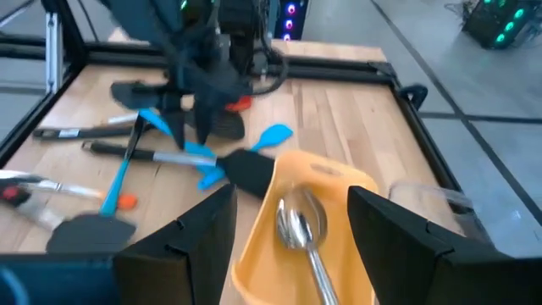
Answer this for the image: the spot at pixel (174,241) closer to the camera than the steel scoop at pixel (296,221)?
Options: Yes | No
Yes
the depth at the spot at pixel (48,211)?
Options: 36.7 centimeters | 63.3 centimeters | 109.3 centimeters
36.7 centimeters
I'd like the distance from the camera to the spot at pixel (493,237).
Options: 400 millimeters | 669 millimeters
400 millimeters
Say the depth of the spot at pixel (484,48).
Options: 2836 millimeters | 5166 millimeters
2836 millimeters
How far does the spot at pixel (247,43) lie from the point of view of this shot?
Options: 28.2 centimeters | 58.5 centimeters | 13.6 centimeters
58.5 centimeters
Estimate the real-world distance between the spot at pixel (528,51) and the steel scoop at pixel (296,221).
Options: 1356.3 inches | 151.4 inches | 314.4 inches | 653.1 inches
151.4 inches
